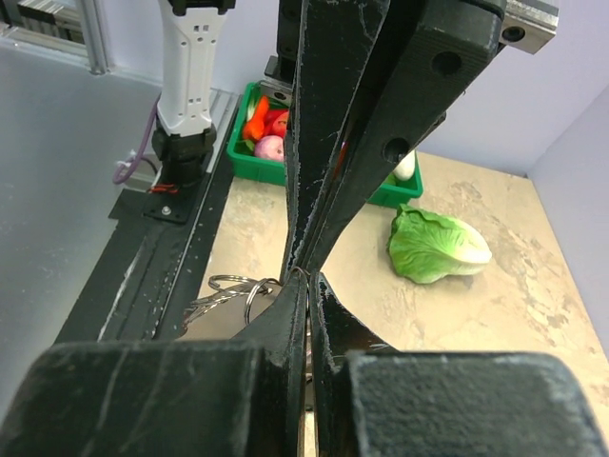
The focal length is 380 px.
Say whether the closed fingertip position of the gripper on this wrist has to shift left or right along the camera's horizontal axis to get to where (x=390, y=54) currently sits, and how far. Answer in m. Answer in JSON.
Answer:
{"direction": "right", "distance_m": 0.023}

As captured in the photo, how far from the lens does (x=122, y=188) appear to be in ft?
2.044

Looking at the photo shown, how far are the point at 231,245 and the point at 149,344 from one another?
0.592m

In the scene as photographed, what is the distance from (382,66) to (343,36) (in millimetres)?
15

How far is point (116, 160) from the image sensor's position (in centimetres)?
65.7

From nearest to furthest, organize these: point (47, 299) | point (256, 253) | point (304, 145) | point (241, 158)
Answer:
1. point (304, 145)
2. point (47, 299)
3. point (256, 253)
4. point (241, 158)

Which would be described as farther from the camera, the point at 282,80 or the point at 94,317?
the point at 94,317

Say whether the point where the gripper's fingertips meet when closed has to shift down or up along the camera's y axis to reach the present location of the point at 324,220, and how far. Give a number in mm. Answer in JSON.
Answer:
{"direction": "up", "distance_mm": 23}

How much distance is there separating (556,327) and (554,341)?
0.033 metres

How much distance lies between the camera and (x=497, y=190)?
871 millimetres

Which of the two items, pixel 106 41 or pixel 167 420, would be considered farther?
pixel 106 41

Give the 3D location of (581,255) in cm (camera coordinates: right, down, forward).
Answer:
(54.2, 4.3, 74.4)

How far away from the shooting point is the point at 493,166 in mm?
951

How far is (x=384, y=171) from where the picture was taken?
0.427ft

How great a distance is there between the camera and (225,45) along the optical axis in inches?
30.23

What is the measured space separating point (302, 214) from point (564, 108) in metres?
0.912

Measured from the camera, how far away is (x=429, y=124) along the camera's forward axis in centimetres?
11.5

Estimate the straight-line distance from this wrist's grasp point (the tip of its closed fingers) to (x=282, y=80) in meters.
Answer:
0.093

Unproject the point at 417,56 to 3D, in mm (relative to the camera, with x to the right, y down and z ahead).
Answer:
(28, -46, 97)

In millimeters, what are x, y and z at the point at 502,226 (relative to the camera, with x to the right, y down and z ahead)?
(410, -17, 800)

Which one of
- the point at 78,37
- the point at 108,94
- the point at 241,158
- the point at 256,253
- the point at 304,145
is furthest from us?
the point at 78,37

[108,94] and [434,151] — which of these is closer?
[108,94]

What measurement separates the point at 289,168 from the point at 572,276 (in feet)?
2.614

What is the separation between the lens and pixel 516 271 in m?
0.726

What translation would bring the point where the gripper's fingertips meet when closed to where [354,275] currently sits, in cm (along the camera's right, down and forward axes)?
(7.3, 5.2, 48.3)

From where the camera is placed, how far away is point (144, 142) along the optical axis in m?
0.674

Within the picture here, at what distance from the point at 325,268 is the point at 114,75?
2.041ft
